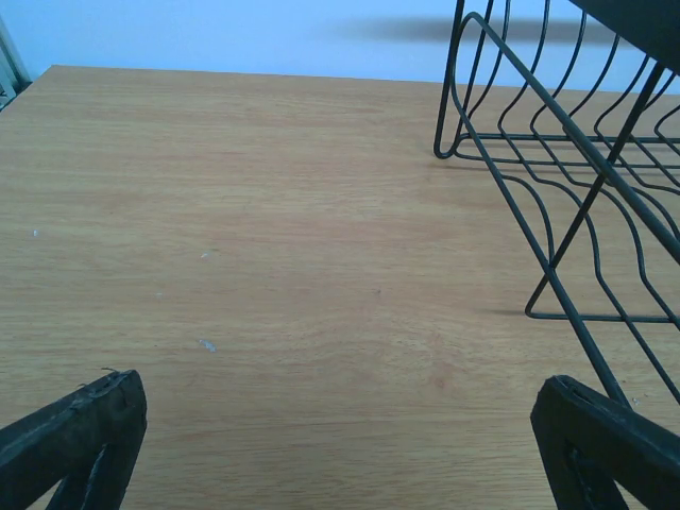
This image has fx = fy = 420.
- camera-to-point [245, 460] distance (millimeters): 163
- camera-to-point [419, 125] distance (millimeters): 354
- camera-to-point [670, 284] distance (millimeters): 242
- camera-to-point [173, 242] distance (millimeters): 242
- camera-to-point [591, 261] distance (millimeters): 252
